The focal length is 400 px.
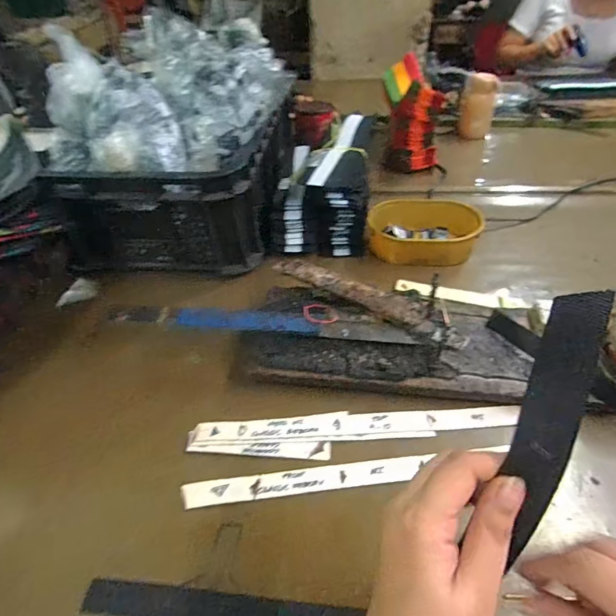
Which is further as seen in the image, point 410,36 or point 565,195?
point 410,36

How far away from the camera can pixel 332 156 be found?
0.721 meters

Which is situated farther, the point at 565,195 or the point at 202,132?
the point at 565,195

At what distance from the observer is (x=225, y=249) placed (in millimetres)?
674

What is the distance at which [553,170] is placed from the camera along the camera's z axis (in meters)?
1.096

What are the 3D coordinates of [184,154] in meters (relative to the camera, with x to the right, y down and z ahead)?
(-0.193, -0.240, 0.628)

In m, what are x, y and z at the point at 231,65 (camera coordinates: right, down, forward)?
(-0.118, -0.375, 0.620)

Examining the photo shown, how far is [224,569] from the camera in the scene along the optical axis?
0.380 meters

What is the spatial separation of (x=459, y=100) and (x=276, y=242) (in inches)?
29.12

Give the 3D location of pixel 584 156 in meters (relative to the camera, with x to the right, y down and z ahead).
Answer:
(0.714, -0.391, 1.037)

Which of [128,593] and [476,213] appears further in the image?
[476,213]

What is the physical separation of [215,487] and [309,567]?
0.131m

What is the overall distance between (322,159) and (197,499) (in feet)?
1.864

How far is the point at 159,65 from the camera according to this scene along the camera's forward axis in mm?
649

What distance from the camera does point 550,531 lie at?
15.54 inches

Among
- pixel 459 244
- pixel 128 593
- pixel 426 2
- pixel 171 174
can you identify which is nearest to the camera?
pixel 128 593

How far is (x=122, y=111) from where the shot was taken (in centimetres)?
57.6

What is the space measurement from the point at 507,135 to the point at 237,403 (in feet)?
3.498

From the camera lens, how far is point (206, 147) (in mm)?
634

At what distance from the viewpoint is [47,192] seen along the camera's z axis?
1.934 feet

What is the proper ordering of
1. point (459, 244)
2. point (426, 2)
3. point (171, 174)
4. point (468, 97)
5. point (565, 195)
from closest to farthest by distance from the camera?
point (171, 174) < point (459, 244) < point (565, 195) < point (468, 97) < point (426, 2)

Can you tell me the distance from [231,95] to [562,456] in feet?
2.059

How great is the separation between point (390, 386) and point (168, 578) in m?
0.301
